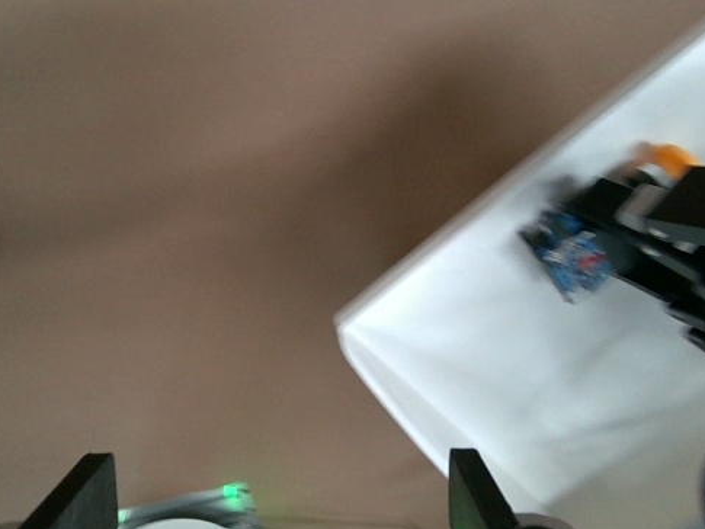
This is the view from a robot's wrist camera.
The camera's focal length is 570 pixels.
**Question:** Which is the far one, the spot at (195,368) or the spot at (337,64)? Reply in plain English.
**Answer:** Of the spot at (195,368) and the spot at (337,64), the one sitting further away is the spot at (195,368).

**Question:** For this image, determine the depth of the spot at (324,175). Roughly is fine. Reply in plain English.
**Answer:** The distance between the lens and the spot at (324,175) is 47 cm.

**Question:** I'm wondering how far the spot at (195,368) is from the spot at (689,223). Roughly is fine. Reply in plain English.
**Answer:** The 3D distance between the spot at (689,223) and the spot at (195,368) comes to 44 cm.

**Question:** Is it the spot at (689,223) or the spot at (16,224) that's closer to the camera? Reply in plain English.
**Answer:** The spot at (689,223) and the spot at (16,224) differ in depth, and the closer of them is the spot at (689,223).

**Question:** Please report the distance between the lens and the spot at (223,204). Roughly is fine. Reply in plain English.
**Answer:** The distance between the lens and the spot at (223,204) is 47 cm.

**Question:** Range to the spot at (176,412)? Roughly is fine. Reply in plain English.
**Answer:** The range from the camera to the spot at (176,412) is 58 cm.

**Question:** Calculate the distance from the spot at (223,204) to the spot at (324,175). Roughly is fine. Reply in plain English.
**Answer:** The spot at (223,204) and the spot at (324,175) sit about 9 cm from each other.

